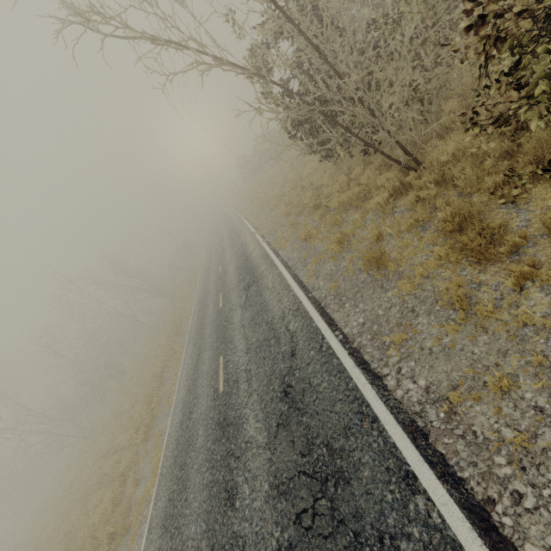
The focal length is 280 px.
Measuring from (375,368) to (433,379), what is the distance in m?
0.91

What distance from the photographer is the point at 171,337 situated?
67.8ft

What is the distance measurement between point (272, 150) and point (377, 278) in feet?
82.0

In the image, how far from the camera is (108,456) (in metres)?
14.5

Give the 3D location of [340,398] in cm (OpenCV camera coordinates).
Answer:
(105, 199, 446)

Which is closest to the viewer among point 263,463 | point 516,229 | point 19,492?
point 516,229

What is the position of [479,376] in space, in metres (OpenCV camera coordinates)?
(2.39, 1.18, 3.22)

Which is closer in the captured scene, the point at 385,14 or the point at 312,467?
the point at 312,467

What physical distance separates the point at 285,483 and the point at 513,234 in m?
5.00

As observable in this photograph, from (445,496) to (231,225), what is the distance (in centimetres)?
2816

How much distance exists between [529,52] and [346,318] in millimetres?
4521

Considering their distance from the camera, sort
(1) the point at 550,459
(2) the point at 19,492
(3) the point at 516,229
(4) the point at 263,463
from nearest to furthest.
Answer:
(1) the point at 550,459 → (3) the point at 516,229 → (4) the point at 263,463 → (2) the point at 19,492

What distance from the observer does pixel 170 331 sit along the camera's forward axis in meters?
22.1

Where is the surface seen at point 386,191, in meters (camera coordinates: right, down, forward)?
(2.55, -1.92, 6.31)

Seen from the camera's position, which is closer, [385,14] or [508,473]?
[508,473]

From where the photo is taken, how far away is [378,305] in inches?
206

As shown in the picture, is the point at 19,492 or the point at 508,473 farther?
the point at 19,492

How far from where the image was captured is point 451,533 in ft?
8.38

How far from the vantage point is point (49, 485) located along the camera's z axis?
28484 mm

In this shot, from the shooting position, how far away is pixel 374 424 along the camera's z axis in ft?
12.3

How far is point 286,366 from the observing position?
20.2 feet
